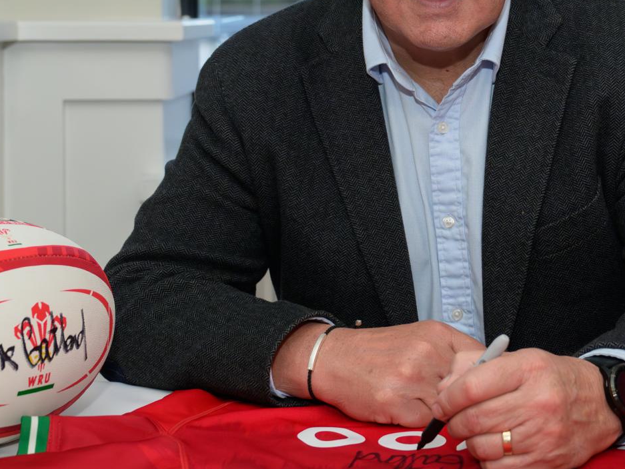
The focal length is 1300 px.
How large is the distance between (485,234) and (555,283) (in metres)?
0.13

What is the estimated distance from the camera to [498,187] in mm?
1611

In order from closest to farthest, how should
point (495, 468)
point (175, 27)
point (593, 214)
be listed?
point (495, 468) < point (593, 214) < point (175, 27)

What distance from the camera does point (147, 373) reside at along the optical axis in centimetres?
146

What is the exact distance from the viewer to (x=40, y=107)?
2841 mm

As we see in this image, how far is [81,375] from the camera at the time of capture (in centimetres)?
133

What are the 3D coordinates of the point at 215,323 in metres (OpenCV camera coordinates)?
(-0.10, 0.09, 1.43)

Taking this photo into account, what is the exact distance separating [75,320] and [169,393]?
0.18 meters

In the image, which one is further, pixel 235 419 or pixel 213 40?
pixel 213 40

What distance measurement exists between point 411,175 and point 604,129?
0.27 meters

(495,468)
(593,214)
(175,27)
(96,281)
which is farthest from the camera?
(175,27)

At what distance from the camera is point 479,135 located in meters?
1.70

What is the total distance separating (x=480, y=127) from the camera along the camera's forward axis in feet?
5.57

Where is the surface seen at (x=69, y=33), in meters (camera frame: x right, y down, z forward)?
(-0.51, -0.43, 2.79)

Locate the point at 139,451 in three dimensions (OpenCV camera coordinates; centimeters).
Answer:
(-14, 18, 115)

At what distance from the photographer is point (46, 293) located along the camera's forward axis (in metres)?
1.28

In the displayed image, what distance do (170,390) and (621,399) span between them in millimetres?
501

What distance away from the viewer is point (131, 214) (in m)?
2.86

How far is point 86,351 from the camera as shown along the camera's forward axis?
1321mm

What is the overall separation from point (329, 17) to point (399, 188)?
25 cm

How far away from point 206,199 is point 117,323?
0.77 ft

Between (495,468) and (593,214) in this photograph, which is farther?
(593,214)

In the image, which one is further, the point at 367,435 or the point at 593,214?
the point at 593,214
